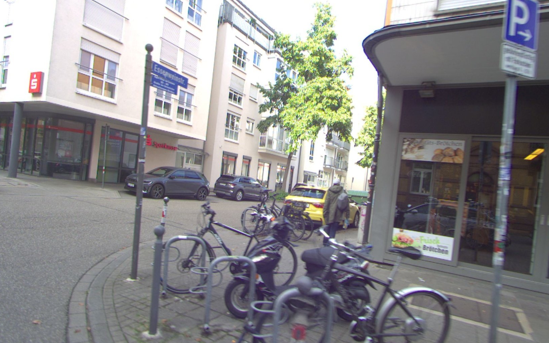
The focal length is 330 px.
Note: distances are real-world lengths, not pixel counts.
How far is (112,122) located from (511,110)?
1870cm

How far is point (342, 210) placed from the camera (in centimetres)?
740

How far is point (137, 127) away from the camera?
18750mm

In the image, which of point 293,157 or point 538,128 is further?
point 293,157

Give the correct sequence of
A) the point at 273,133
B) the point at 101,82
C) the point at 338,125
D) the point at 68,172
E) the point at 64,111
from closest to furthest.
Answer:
1. the point at 64,111
2. the point at 101,82
3. the point at 68,172
4. the point at 338,125
5. the point at 273,133

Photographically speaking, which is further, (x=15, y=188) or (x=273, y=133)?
(x=273, y=133)

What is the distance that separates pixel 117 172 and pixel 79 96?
5.77 meters

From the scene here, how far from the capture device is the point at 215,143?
24829 mm

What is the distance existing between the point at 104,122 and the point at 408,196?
1659cm

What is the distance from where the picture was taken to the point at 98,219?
8.24m

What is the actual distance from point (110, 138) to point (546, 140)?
62.3ft

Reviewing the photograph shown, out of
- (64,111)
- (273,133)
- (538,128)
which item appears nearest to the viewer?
(538,128)

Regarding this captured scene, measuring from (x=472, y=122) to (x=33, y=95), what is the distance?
15725 millimetres

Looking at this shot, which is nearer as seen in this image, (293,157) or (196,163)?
(196,163)

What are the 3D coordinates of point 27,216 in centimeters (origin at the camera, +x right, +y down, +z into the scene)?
(-564, 99, 760)

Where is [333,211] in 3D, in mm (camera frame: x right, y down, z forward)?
(1318, 874, 7361)

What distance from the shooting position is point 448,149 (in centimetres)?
606

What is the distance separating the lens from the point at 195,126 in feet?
66.8

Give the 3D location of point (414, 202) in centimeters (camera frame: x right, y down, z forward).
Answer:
(279, 60, 654)

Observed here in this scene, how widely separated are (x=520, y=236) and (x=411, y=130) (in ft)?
13.1

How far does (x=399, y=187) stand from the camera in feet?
21.4

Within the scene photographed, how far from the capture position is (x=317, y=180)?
4029 cm

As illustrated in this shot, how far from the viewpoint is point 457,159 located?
236 inches
